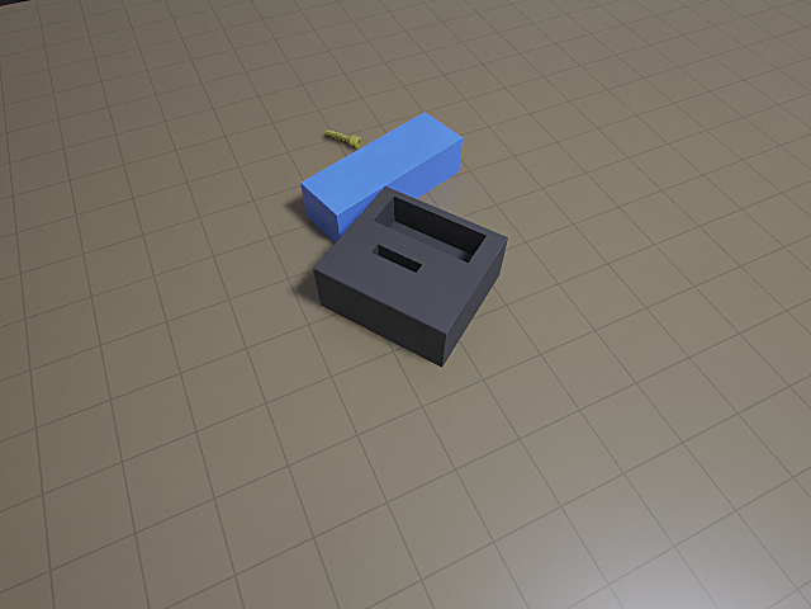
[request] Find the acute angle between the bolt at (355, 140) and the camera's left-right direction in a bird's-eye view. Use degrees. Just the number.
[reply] 25
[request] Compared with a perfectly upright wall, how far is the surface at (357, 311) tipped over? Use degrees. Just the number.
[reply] 0
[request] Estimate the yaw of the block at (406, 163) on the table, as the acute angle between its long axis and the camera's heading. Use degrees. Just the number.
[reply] 48
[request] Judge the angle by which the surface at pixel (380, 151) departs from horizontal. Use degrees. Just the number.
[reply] 0
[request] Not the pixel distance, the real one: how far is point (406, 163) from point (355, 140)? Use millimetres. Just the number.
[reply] 68
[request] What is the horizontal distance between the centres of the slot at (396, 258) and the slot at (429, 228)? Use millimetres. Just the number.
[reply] 30
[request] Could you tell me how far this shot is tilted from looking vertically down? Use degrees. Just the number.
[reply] 35
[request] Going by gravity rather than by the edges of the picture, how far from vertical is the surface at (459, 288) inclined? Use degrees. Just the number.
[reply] 90
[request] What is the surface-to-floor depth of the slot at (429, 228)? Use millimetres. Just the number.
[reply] 22
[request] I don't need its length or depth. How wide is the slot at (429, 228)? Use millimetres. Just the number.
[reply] 24
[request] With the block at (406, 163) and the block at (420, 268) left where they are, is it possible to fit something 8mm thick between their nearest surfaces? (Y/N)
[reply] N
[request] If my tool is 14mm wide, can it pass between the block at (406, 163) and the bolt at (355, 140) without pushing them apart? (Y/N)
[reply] Y
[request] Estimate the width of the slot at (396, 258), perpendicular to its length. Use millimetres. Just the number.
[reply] 7
